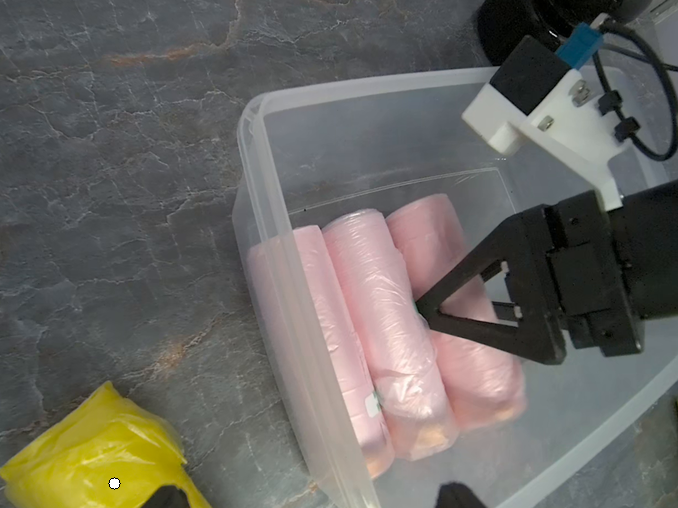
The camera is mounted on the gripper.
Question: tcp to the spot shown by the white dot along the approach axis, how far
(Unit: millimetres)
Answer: 38 millimetres

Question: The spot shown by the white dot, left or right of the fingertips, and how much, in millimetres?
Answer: Left by 76 millimetres

